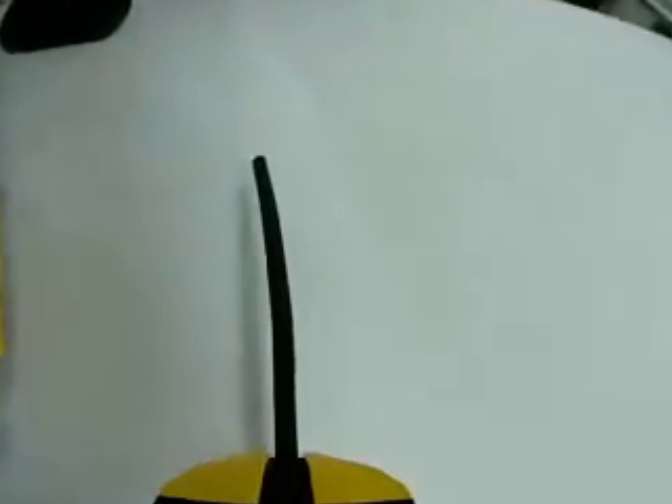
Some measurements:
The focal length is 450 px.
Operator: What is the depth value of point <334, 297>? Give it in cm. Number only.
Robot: 16.8
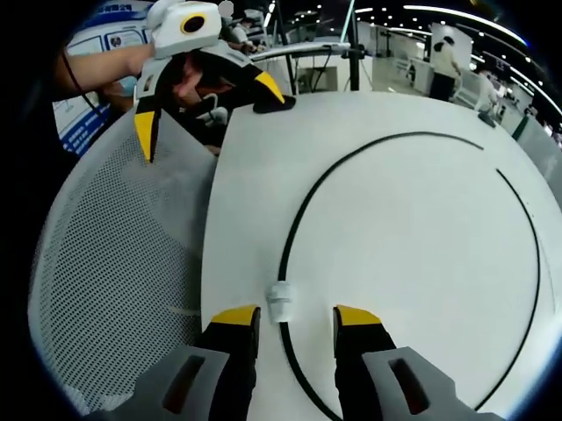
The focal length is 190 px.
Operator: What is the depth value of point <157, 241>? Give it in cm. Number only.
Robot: 17.5
